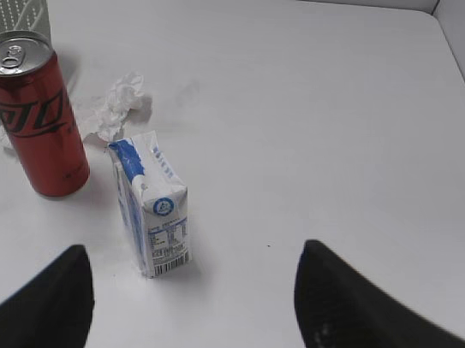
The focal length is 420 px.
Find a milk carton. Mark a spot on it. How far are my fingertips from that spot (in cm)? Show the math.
Where the fingertips would meet: pixel (197, 277), depth ≈ 12.1 cm
Milk carton: pixel (152, 196), depth ≈ 27.4 cm
Ahead = object depth − fingertip depth = 27.4 − 12.1 = 15.3 cm
Right of the fingertips ≈ -3.1 cm
Down from the fingertips ≈ -2.1 cm
Straight-line distance = √(ahead² + right² + down²) = √(15.3² + (-3.1)² + (-2.1)²) = 15.8 cm
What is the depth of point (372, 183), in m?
0.419
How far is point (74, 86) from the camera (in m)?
0.504
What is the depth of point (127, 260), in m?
0.359
